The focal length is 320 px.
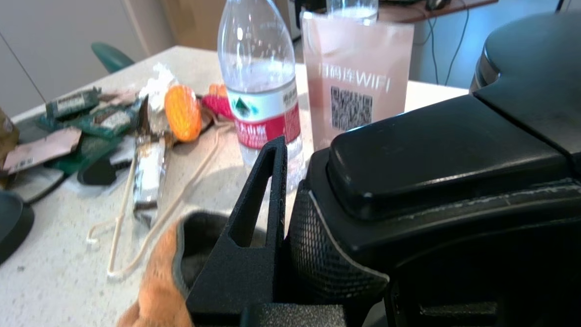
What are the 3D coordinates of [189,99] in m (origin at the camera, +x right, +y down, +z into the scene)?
(-0.144, -0.092, 0.465)

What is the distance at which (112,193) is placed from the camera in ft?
1.238

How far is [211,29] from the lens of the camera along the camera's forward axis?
6.930 feet

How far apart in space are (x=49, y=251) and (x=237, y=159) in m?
0.212

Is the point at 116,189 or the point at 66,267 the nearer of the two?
the point at 66,267

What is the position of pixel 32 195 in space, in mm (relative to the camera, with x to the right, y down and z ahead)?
(-308, 38, 388)

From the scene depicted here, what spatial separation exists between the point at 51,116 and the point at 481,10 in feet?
4.269

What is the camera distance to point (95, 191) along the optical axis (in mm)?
383

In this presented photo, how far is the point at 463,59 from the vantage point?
1238mm

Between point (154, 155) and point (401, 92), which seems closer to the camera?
point (401, 92)

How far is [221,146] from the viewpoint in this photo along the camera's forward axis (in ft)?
1.417

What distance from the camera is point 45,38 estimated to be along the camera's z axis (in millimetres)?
1562

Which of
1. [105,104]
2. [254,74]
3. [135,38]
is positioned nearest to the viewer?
[254,74]

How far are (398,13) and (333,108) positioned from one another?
31.16 inches

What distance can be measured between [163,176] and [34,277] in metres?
0.142

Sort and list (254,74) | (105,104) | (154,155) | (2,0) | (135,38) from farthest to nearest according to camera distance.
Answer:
(135,38) → (2,0) → (105,104) → (154,155) → (254,74)

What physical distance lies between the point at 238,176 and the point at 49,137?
0.977ft

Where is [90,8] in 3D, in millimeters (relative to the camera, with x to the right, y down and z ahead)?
(-1031, -803, 1677)

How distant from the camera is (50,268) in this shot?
0.300 m

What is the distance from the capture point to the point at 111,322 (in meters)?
0.251

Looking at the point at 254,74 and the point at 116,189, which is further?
the point at 116,189

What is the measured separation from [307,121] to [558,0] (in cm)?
107.9

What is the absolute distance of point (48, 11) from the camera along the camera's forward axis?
5.036 ft
